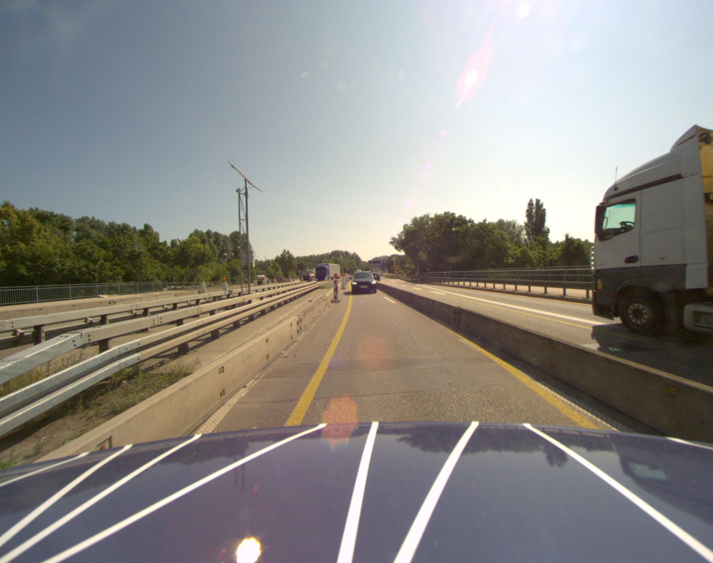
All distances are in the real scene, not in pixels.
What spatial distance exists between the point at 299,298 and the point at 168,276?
29891 millimetres

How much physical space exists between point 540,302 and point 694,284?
779 cm

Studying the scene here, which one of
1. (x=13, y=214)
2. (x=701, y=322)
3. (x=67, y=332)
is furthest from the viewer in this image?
(x=13, y=214)

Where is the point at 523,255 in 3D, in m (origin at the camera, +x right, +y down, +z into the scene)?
(19.70, -3.11, 33.20)

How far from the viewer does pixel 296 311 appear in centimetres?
1313

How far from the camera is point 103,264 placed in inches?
1200

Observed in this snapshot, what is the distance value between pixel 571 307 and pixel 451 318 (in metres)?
5.50

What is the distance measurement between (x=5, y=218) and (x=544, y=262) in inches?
2353

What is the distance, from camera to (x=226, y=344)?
709 centimetres

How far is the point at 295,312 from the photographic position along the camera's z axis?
12907 millimetres

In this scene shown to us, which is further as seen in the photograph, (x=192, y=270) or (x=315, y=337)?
(x=192, y=270)

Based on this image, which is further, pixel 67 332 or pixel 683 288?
pixel 67 332

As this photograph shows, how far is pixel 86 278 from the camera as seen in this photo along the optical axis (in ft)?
96.0

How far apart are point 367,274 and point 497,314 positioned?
1441 centimetres

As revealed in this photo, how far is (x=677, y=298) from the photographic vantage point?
4907 millimetres

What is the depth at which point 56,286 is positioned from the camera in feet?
94.0

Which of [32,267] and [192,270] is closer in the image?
[32,267]

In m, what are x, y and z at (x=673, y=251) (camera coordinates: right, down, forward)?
(5.74, -0.54, 4.92)

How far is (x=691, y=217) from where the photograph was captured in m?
4.74

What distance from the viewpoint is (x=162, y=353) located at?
4807mm

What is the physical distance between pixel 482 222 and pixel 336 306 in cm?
2770

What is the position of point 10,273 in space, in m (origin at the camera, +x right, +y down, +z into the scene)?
(-30.59, -0.73, 28.53)

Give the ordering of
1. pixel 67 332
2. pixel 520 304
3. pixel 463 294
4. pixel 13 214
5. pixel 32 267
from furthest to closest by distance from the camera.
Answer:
1. pixel 13 214
2. pixel 32 267
3. pixel 463 294
4. pixel 520 304
5. pixel 67 332
